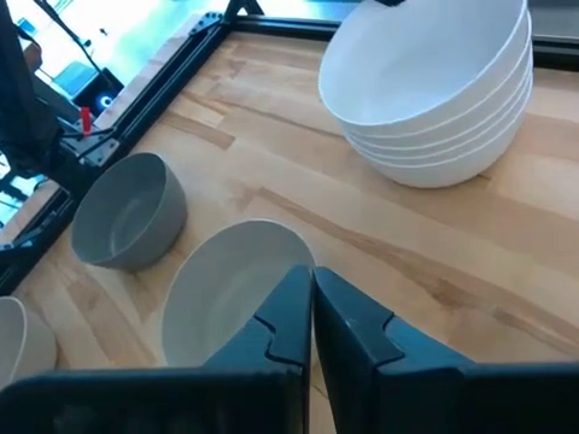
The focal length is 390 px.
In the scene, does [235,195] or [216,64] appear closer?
[235,195]

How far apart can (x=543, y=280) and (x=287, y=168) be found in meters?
0.276

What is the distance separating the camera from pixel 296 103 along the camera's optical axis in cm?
51.6

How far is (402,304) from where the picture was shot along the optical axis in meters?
0.327

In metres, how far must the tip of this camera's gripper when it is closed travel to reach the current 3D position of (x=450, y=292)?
0.241

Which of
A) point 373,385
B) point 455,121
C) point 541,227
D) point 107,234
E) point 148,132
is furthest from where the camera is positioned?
point 148,132

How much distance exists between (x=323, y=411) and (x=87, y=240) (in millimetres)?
368

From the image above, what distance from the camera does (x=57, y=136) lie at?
0.576 meters

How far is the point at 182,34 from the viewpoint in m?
0.741

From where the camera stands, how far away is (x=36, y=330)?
1.492 feet

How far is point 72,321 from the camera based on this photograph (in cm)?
50.5

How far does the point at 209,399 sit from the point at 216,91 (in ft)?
2.084

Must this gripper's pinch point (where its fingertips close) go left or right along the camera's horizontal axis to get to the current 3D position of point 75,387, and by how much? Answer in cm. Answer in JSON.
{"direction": "left", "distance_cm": 2.7}

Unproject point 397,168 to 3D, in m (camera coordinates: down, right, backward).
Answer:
(-0.039, 0.085, -0.315)

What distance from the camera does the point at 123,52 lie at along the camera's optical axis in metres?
2.947

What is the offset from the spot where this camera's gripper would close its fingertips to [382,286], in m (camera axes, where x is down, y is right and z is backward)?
(0.042, 0.072, -0.233)

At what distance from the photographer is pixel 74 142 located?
25.90 inches

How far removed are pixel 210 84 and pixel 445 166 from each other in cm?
45.4

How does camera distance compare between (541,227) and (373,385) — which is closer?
(373,385)

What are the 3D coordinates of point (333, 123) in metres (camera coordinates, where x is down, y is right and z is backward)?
(-0.110, 0.052, -0.467)

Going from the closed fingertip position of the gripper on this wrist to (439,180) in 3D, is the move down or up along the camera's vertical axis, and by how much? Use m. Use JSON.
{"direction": "up", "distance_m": 0.047}

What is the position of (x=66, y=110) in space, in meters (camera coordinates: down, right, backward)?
(-0.474, -0.988, -1.721)

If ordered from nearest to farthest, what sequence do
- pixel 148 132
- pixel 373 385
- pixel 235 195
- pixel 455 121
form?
pixel 373 385
pixel 455 121
pixel 235 195
pixel 148 132

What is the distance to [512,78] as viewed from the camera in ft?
0.881

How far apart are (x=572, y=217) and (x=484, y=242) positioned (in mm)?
64

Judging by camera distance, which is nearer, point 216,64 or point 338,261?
point 338,261

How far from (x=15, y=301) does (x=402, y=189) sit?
468 mm
